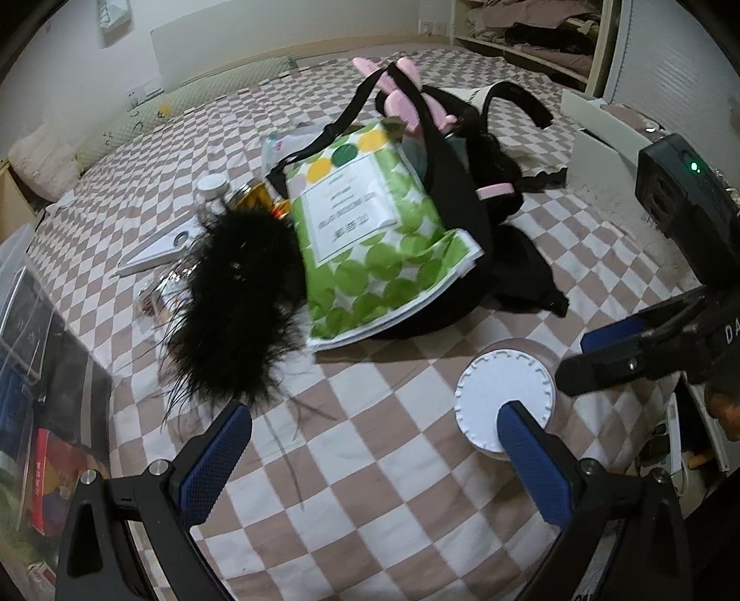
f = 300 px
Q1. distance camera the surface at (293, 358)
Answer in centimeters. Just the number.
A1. 24.0

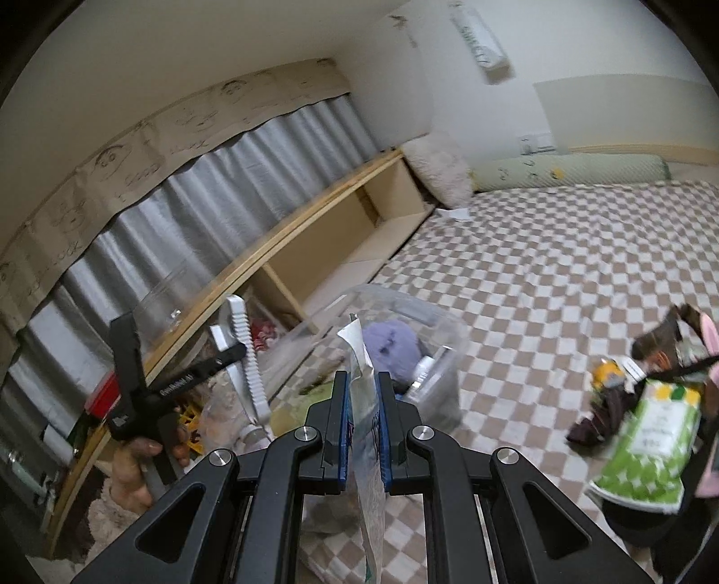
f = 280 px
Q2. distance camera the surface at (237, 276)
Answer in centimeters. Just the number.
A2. 60.0

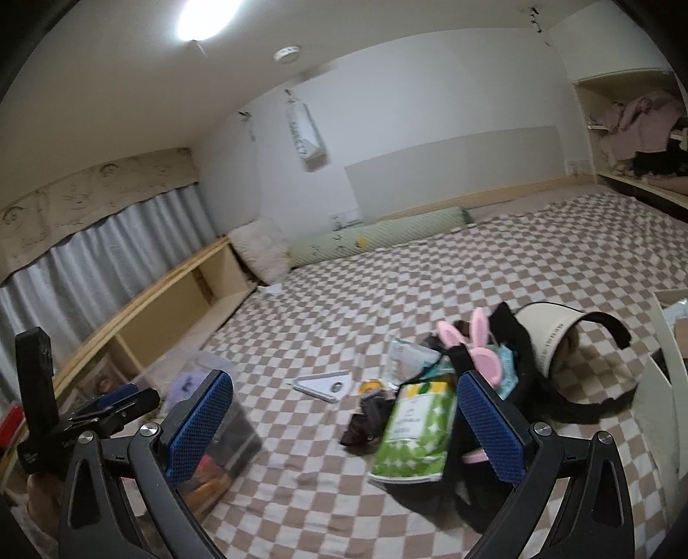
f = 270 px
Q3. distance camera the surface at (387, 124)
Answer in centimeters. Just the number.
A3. 104.0

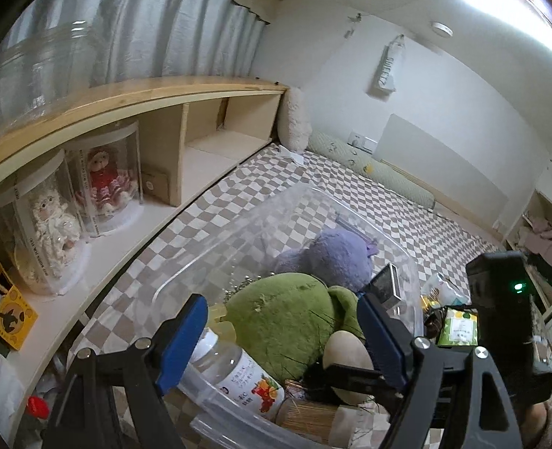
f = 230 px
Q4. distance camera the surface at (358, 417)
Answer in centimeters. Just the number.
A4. 15.0

